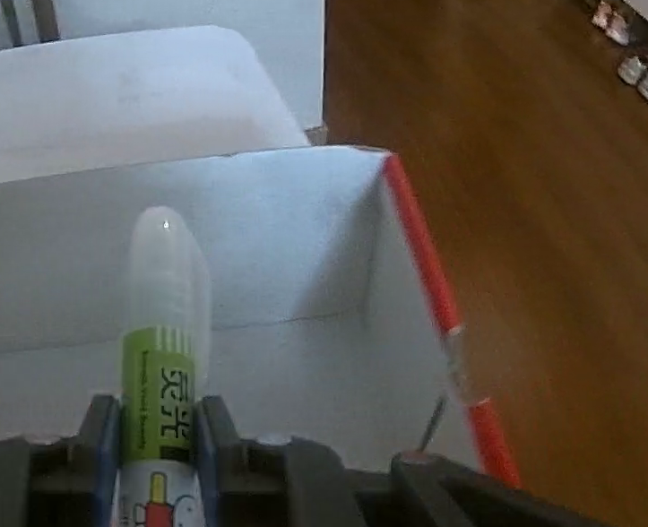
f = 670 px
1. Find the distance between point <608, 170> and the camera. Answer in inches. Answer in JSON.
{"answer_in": 65.4}
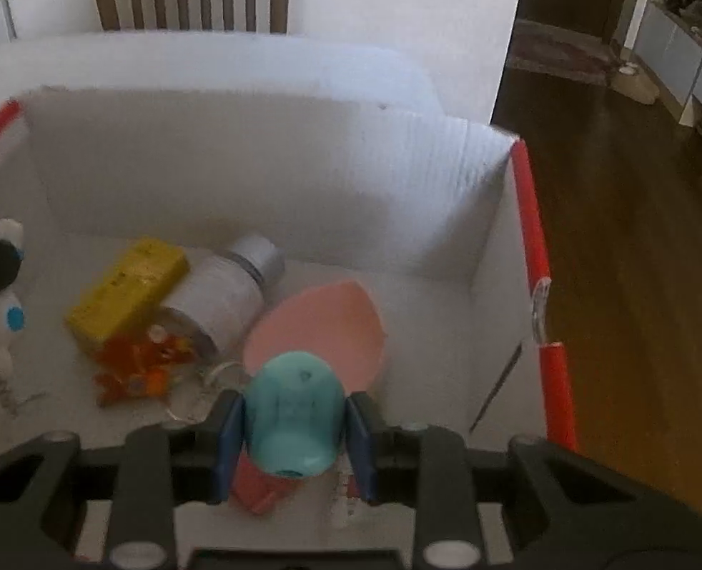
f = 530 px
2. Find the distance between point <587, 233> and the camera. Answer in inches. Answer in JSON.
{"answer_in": 60.0}
